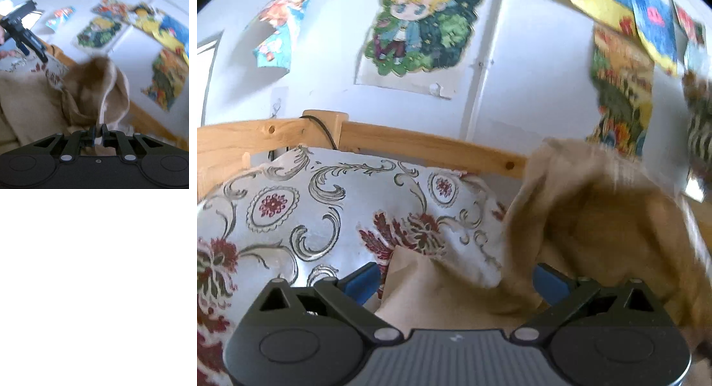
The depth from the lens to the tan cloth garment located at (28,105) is 27.5 centimeters.
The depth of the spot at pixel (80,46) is 74.9 centimeters.
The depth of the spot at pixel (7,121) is 17.7 centimeters.
